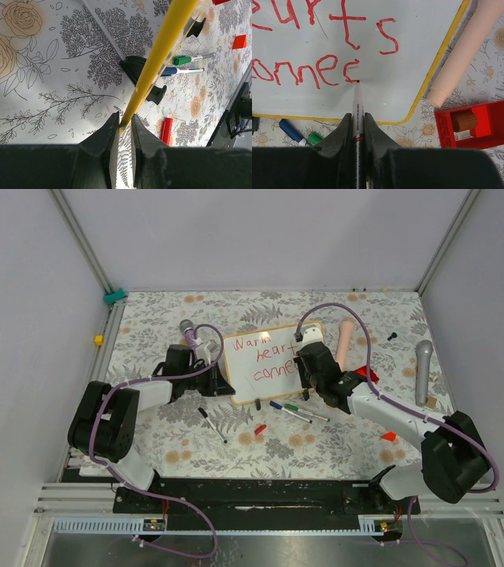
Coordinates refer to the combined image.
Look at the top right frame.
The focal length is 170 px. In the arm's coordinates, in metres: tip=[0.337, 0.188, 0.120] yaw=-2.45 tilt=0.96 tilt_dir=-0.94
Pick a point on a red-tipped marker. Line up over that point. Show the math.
Red-tipped marker: at (357, 98)
Going straight down, the gripper lands at: (358, 117)
Offset right in the picture ≈ -0.001 m
Offset up in the picture ≈ 0.016 m
Picture right, in the arm's axes = (cos(yaw), sin(yaw)) = (cos(-2.45), sin(-2.45)) = (-0.770, -0.638)
Picture up, in the arm's axes = (-sin(yaw), cos(yaw)) = (0.638, -0.770)
Move = offset right × picture right + offset up × picture up = -0.001 × (-0.770, -0.638) + 0.016 × (0.638, -0.770) = (0.011, -0.012) m
Goal = tip + move = (0.337, 0.188) + (0.011, -0.012) = (0.348, 0.176) m
Length of the move = √(0.011² + (-0.012)²) = 0.016 m
Lined up to begin with (within 0.02 m)? 0.016 < 0.02, so yes
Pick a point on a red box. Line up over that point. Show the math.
Red box: at (474, 124)
Going straight down, the gripper lands at: (358, 117)
Offset right in the picture ≈ 0.175 m
Offset up in the picture ≈ -0.015 m
Picture right, in the arm's axes = (cos(yaw), sin(yaw)) = (cos(-2.45), sin(-2.45)) = (-0.770, -0.638)
Picture up, in the arm's axes = (-sin(yaw), cos(yaw)) = (0.638, -0.770)
Move = offset right × picture right + offset up × picture up = 0.175 × (-0.770, -0.638) + (-0.015) × (0.638, -0.770) = (-0.144, -0.100) m
Goal = tip + move = (0.337, 0.188) + (-0.144, -0.100) = (0.193, 0.088) m
Length of the move = √((-0.144)² + (-0.100)²) = 0.175 m
Lined up to begin with (within 0.02 m)? 0.175 ≥ 0.02, so no
